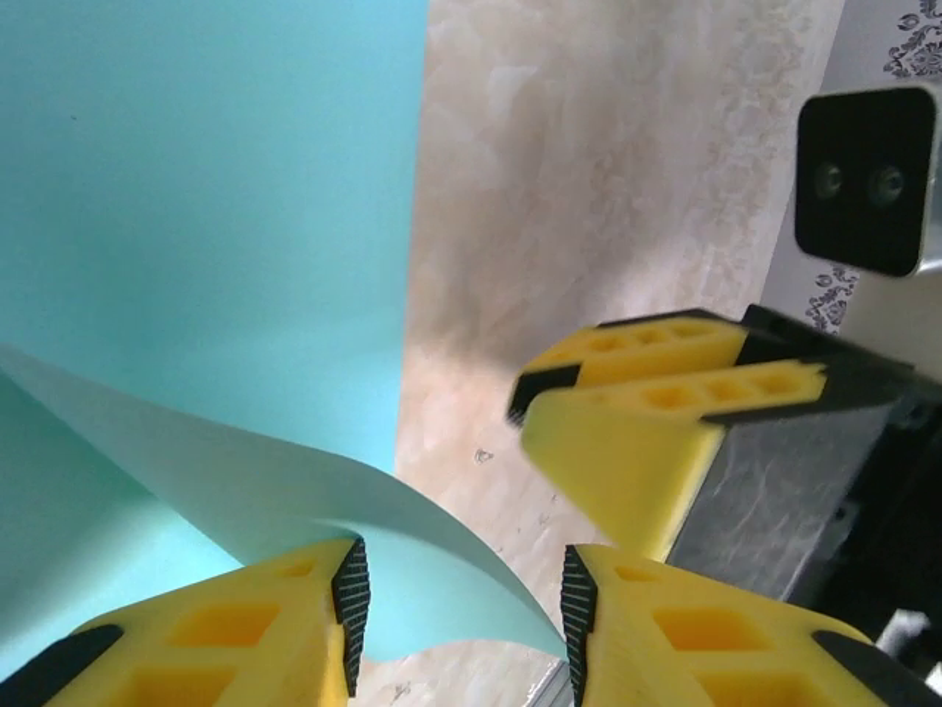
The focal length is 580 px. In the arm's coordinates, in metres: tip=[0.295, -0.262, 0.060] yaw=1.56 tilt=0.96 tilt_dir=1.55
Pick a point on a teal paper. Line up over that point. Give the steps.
Teal paper: at (262, 494)
Where the gripper would land: (371, 518)
Gap right in the image ~ -0.016 m
Gap up in the image ~ 0.013 m
Image right, in the arm's axes = (cos(yaw), sin(yaw)) = (cos(1.56), sin(1.56)) = (0.011, 1.000)
Image up, in the arm's axes = (-sin(yaw), cos(yaw)) = (-1.000, 0.011)
Move = gap right * image right + gap up * image up = -0.016 * (0.011, 1.000) + 0.013 * (-1.000, 0.011) = (-0.013, -0.016) m
Target = tip + move = (0.295, -0.262) + (-0.013, -0.016) = (0.282, -0.278) m
Length of the move = sqrt((-0.013)**2 + (-0.016)**2) = 0.021 m
Lined up before moving (within 0.02 m)? 0.021 >= 0.02, so no
